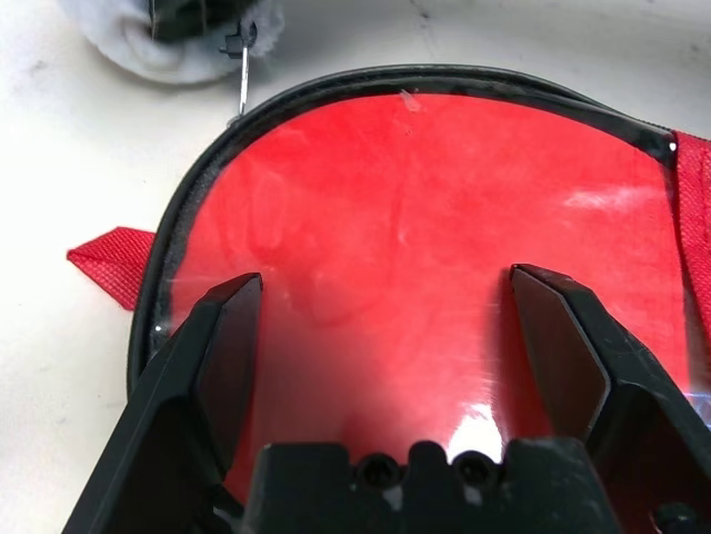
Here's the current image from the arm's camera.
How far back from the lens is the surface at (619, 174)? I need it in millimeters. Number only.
140
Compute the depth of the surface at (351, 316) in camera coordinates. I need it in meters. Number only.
0.123
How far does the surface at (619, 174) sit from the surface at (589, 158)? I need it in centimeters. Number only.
1.1
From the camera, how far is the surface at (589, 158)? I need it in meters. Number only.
0.141
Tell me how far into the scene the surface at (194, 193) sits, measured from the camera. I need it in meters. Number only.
0.133
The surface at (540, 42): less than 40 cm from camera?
yep
